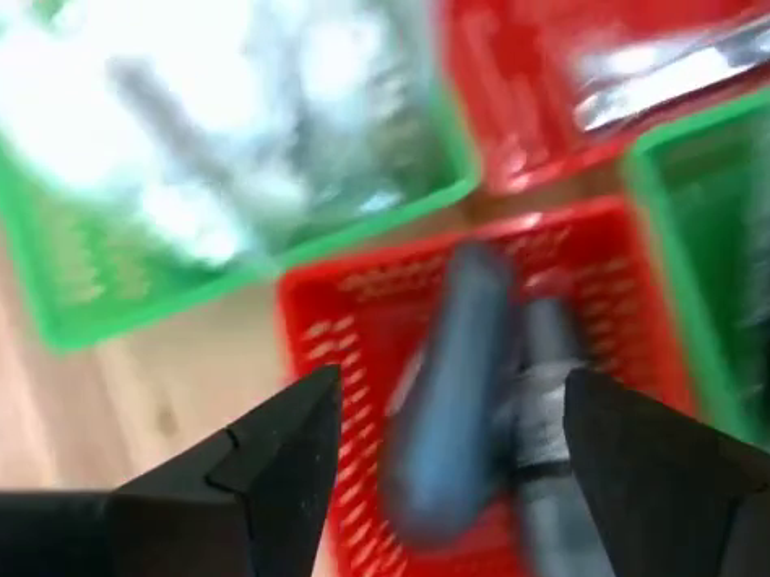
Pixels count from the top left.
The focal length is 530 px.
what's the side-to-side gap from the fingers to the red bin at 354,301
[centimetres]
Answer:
2.9 centimetres left
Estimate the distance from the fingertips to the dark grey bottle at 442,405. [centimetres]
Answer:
4.3 centimetres
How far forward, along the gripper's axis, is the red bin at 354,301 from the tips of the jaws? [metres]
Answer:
0.088 metres
